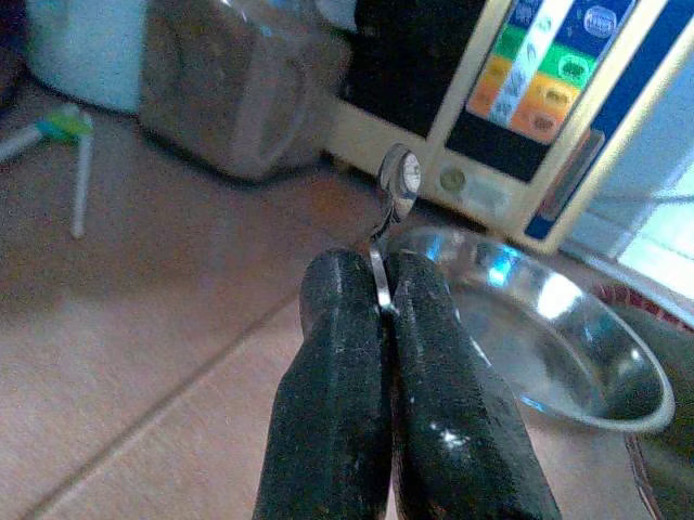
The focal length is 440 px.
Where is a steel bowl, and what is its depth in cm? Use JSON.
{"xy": [572, 362], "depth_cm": 26.3}
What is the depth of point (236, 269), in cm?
22.7
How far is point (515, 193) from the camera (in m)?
0.329
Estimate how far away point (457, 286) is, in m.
0.294
